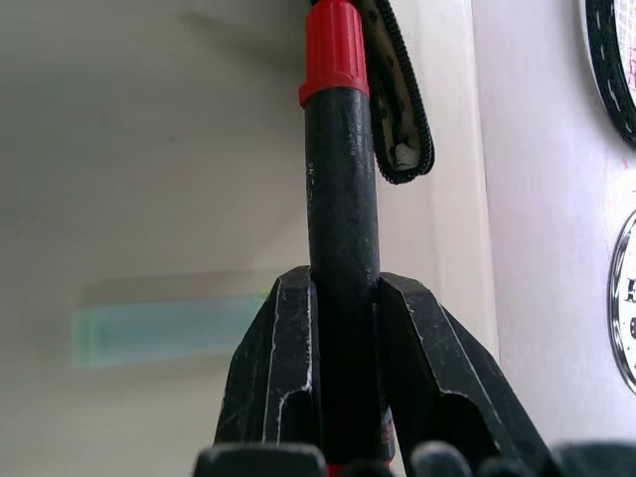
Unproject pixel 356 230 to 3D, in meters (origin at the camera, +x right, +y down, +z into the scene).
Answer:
(0.010, -0.002, 0.089)

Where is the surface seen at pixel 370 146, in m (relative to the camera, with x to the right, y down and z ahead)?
(0.014, -0.023, 0.097)

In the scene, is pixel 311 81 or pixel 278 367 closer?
pixel 278 367

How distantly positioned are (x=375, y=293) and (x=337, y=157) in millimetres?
33

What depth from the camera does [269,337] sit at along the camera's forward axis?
6.5 cm

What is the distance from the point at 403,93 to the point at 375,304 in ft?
0.302

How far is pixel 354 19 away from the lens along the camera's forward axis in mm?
102

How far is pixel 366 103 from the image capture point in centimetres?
9.8

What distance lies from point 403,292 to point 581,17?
38.0 cm

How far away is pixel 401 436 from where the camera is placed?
70 mm

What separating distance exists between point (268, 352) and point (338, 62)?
7.1 cm

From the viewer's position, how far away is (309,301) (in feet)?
0.249

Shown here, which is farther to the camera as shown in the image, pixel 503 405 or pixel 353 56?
pixel 353 56

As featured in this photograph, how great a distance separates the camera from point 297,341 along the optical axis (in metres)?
0.064

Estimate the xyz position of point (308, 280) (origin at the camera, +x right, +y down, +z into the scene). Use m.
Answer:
(-0.001, 0.009, 0.085)

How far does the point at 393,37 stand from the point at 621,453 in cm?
11.4

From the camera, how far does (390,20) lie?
0.378 ft

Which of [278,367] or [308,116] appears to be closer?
[278,367]

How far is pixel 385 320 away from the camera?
0.272 feet

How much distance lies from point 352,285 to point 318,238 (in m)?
0.014

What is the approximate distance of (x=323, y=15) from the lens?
0.327 ft
